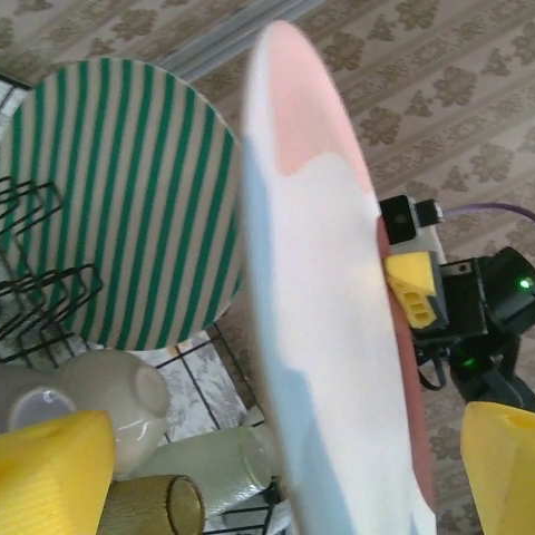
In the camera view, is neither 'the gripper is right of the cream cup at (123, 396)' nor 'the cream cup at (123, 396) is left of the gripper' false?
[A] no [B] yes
[B]
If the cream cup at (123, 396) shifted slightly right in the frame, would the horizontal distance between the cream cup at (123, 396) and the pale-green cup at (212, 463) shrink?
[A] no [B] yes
[B]
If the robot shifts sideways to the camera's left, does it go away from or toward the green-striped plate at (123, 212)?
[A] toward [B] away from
[A]
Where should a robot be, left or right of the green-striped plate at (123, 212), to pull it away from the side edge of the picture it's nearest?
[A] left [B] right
[B]
